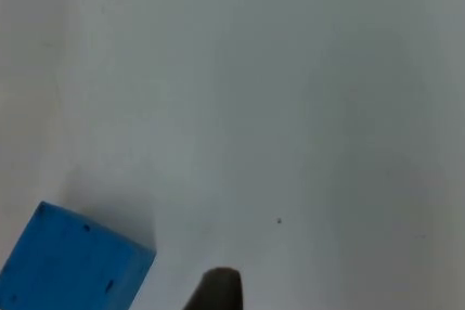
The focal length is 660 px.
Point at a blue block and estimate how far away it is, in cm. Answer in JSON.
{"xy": [72, 275], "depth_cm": 29.4}
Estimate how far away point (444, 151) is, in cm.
34.6
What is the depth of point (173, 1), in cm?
37.9
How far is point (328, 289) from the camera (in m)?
0.333
